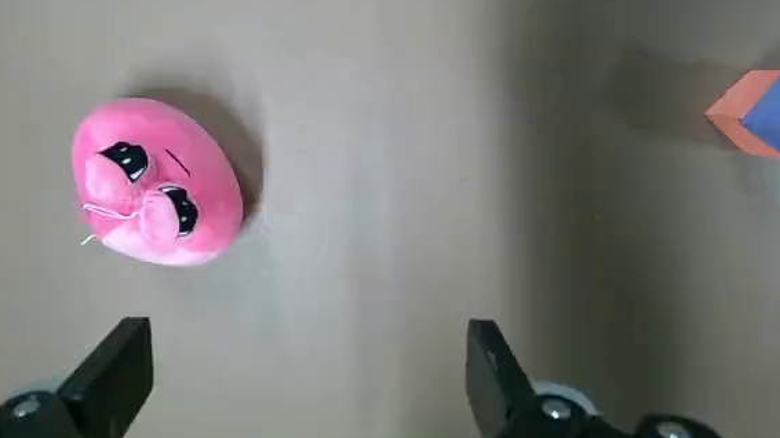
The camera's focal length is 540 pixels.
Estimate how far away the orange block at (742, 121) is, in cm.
54.8
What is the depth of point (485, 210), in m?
0.60
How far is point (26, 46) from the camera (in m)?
0.62
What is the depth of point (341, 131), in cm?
60.1
